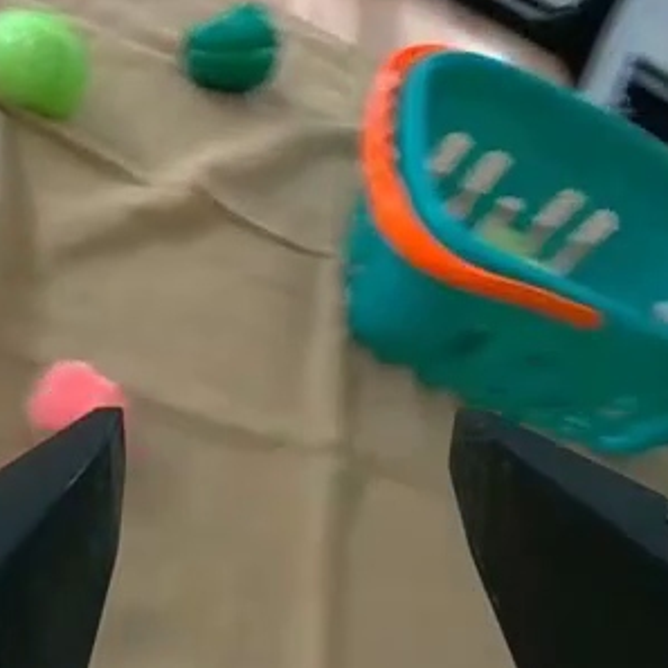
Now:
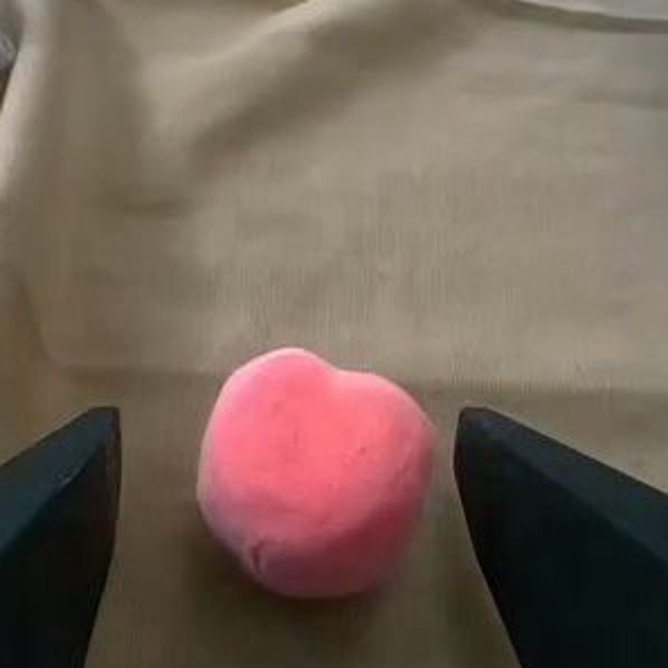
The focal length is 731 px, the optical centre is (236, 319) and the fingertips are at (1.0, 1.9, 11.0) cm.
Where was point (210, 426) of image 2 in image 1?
[35, 387]
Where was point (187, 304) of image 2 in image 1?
[36, 329]
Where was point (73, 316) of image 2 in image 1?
out of view
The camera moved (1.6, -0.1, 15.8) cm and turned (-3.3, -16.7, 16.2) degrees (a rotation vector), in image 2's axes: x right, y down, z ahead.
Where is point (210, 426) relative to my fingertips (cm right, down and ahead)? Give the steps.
Same point in image 1: (35, 387)
Lens distortion: small
Corrected for the turn = (35, 387) rotated by (3.3, 16.7, -16.2) degrees = (271, 365)
Shift in x = 271 - 210 = 61 px
Pixels from centre = 271 - 236 = 35 px
Depth = (focal length * move right - pixels from centre * move ahead) / shift = (731 * 1.6 - 35 * 15.8) / 61 = (1169.6 - 553) / 61 = 616.6 / 61 = 10.1 cm
Right of the camera = (x - centre x) * depth / focal length = (210 - 236) * 10.1 / 731 = -0.4 cm
Down from the camera = (y - centre y) * depth / focal length = (426 - 319) * 10.1 / 731 = 1.5 cm
From the fingertips = (right, down, depth) - fingertips = (-0.4, 1.5, 10.1) - (1.0, 1.9, 11.0) = (-1.4, -0.4, -0.9) cm
Between the fingers? yes
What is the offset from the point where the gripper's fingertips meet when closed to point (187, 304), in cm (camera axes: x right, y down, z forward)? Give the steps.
Same point in image 1: (36, 329)
Lens distortion: small
Corrected for the turn = (36, 329) rotated by (3.3, 16.7, -16.2) degrees = (256, 312)
Shift in x = 256 - 187 = 69 px
Pixels from centre = 256 - 236 = 20 px
Depth = (focal length * move right - pixels from centre * move ahead) / shift = (731 * 1.6 - 20 * 15.8) / 69 = (1169.6 - 316) / 69 = 853.6 / 69 = 12.4 cm
Right of the camera = (x - centre x) * depth / focal length = (187 - 236) * 12.4 / 731 = -0.8 cm
Down from the camera = (y - centre y) * depth / focal length = (304 - 319) * 12.4 / 731 = -0.3 cm
From the fingertips = (right, down, depth) - fingertips = (-0.8, -0.3, 12.4) - (1.0, 1.9, 11.0) = (-1.8, -2.2, 1.4) cm
Between the fingers? no
